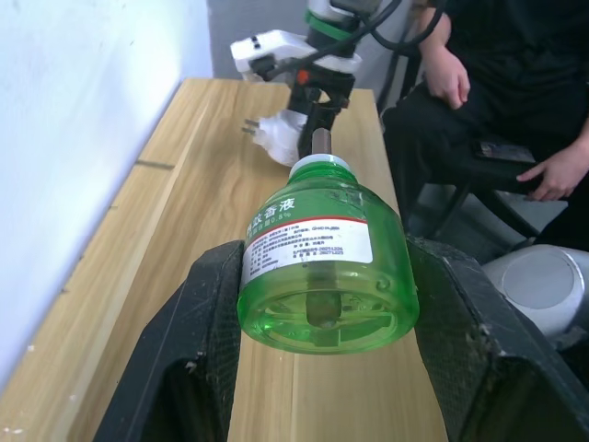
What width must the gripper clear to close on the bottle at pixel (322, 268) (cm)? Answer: Close to 3.7 cm.
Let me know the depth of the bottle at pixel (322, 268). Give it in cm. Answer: Looks like 7.1 cm.
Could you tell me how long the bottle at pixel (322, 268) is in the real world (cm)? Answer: Maybe 5.8 cm.
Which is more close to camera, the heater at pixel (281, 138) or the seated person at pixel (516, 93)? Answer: Going with the heater.
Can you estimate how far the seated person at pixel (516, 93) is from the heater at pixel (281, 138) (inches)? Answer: Looks like 30.6 in.
